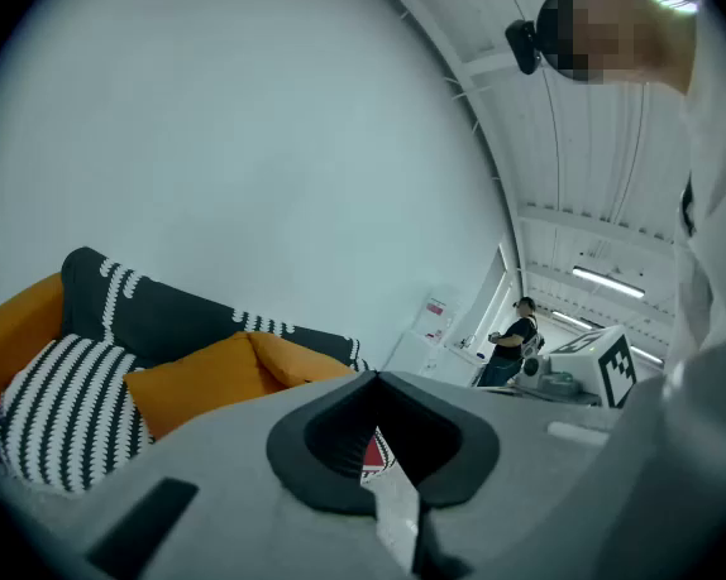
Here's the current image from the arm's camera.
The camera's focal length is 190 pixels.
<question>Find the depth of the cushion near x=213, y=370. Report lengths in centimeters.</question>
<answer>54</answer>
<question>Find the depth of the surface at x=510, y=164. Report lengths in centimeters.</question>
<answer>158</answer>
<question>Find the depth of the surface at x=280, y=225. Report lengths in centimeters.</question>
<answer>81</answer>
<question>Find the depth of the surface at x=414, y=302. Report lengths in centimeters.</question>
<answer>157</answer>
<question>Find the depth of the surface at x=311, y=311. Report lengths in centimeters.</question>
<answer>105</answer>
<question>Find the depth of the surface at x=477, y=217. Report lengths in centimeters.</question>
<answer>178</answer>
